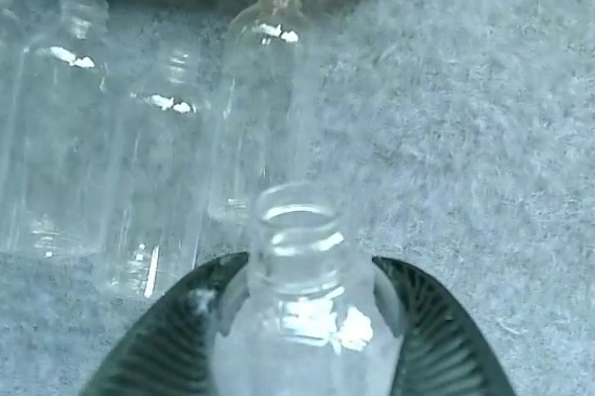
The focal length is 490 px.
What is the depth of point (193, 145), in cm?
23.5
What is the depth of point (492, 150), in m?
0.250
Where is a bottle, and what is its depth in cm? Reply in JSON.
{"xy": [56, 176], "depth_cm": 23.0}
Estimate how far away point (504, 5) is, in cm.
24.4
